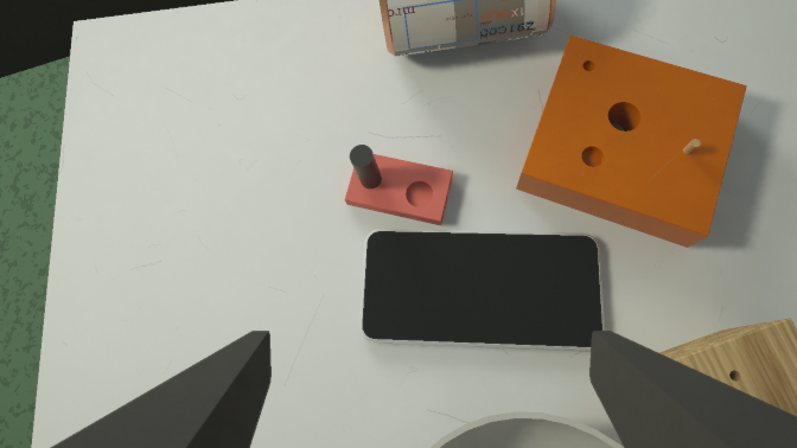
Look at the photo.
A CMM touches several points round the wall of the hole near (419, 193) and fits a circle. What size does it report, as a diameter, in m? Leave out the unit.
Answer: 0.018
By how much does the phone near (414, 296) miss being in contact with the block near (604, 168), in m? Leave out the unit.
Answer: 0.015
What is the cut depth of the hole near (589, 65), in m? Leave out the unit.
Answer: 0.005
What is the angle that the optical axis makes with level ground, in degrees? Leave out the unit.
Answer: 75
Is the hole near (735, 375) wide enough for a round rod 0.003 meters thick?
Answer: Yes
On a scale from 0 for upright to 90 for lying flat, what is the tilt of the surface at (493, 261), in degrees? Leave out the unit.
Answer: 90
